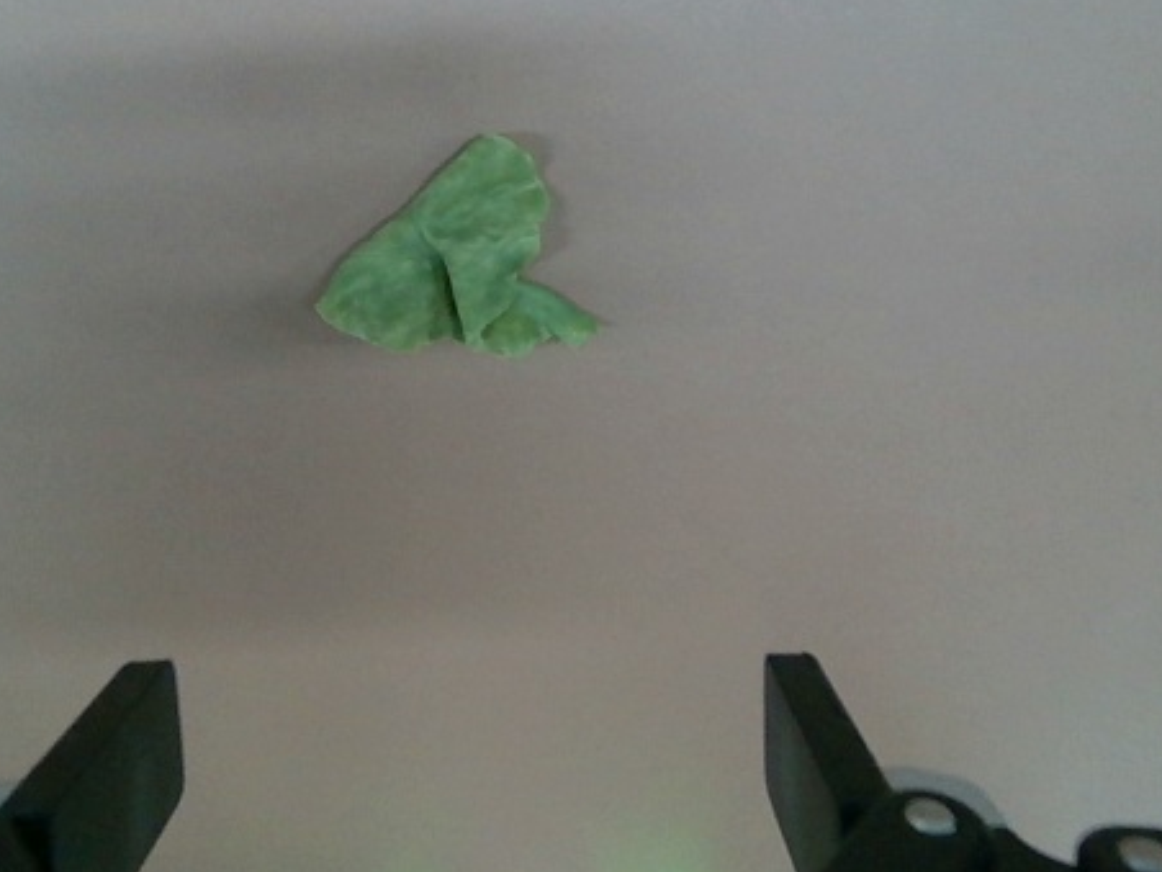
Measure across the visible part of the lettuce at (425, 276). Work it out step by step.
Actual size: about 10.9 cm
Edge pixels: (321, 315), (543, 234)
Size in the image = sqrt((543 - 321)^2 + (315 - 234)^2) = 236 px
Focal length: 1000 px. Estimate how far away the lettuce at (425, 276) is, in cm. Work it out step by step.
Distance = focal length * actual size / size in the image = 1000 * 10.9 / 236 = 46.2 cm
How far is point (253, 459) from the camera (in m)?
0.503
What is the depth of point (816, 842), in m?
0.123
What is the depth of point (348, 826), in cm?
58.8
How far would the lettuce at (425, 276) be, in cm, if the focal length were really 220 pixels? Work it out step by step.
Distance = focal length * actual size / size in the image = 220 * 10.9 / 236 = 10.2 cm
